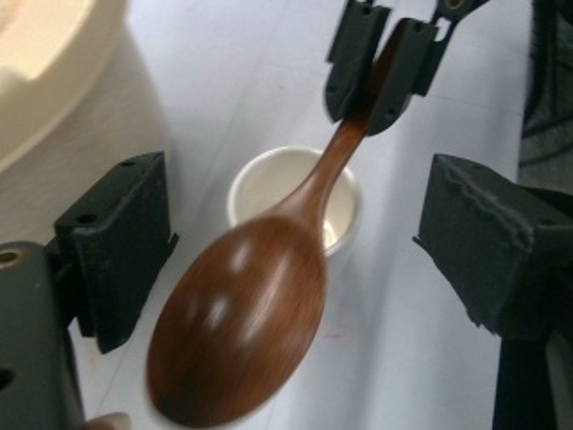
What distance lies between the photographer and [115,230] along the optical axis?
0.078 meters

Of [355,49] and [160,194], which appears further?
[355,49]

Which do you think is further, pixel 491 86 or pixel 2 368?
pixel 491 86

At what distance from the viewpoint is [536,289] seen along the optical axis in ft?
0.261

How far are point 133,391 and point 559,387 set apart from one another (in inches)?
8.21

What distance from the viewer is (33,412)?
4.4cm

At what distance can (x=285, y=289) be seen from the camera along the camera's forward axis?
0.097 metres

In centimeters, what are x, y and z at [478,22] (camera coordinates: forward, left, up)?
(32.0, -15.6, 15.7)

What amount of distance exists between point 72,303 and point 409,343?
0.189 metres

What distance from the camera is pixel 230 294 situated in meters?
0.094

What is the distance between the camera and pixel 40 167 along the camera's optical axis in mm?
150

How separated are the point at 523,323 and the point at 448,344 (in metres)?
0.148

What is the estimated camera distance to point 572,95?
42.20 inches

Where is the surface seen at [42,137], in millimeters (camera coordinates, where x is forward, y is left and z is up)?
(130, 85, 27)

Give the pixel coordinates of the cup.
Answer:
(342, 201)

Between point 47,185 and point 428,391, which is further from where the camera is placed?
point 428,391

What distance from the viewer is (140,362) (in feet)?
0.724

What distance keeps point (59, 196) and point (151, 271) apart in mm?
101
